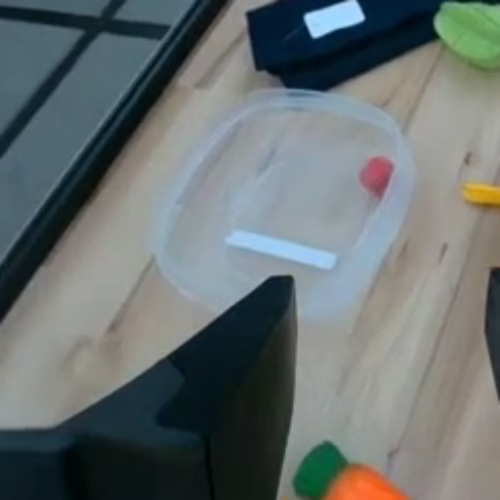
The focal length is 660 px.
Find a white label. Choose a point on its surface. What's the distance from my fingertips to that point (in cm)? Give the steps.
Where the fingertips would meet: pixel (387, 302), depth ≈ 11.0 cm
White label: pixel (330, 19), depth ≈ 59.5 cm
Ahead = object depth − fingertip depth = 59.5 − 11.0 = 48.5 cm
Right of the fingertips ≈ -0.6 cm
Down from the fingertips ≈ -17.1 cm
Straight-line distance = √(ahead² + right² + down²) = √(48.5² + (-0.6)² + (-17.1)²) = 51.4 cm
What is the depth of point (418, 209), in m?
0.462
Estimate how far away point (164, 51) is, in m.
0.630
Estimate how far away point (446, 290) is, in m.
0.421
